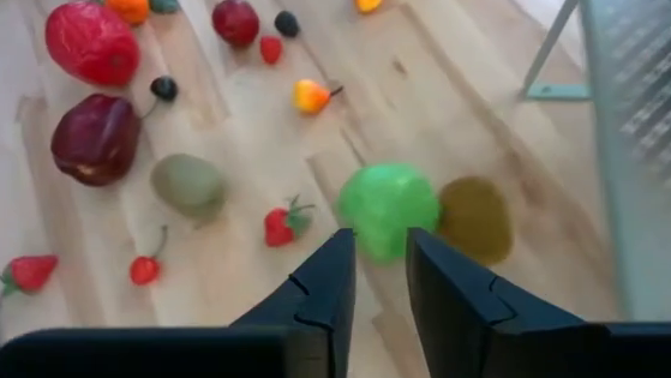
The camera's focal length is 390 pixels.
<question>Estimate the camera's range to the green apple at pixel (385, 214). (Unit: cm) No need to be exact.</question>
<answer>Maybe 29 cm.</answer>
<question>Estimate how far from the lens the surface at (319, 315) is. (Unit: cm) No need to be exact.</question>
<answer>Roughly 6 cm.</answer>
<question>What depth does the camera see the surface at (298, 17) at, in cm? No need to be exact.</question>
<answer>Somewhere near 42 cm.</answer>
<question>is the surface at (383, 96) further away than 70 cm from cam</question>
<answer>no</answer>
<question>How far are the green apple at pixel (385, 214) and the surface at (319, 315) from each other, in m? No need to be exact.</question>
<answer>My estimate is 0.23 m.</answer>
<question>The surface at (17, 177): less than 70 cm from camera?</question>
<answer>yes</answer>
